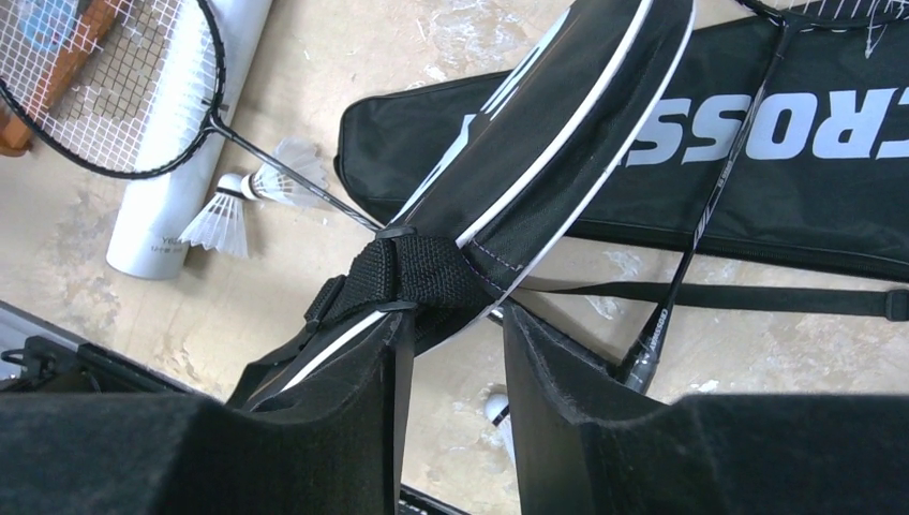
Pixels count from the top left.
If the shuttlecock at pixel 215,231 slid straight toward the gripper, which way would it move across this image, right or left?

Right.

Suppose the strap at pixel 857,303 gets bumped leftward in the photo. Does that move it toward the centre?

Yes.

If crop_x is updated from the strap at pixel 857,303's center x to the white tube at pixel 162,199's center x, does the crop move toward the right or left?

Left.

If the camera panned left, would the white tube at pixel 162,199's distance from the centre of the view grow?

No.

For someone looking through this camera's viewfinder, is the shuttlecock at pixel 215,231 on their right or left?

Left.

Pushing the bag at pixel 809,215 leftward: does that bring it nearer the image centre?

Yes.

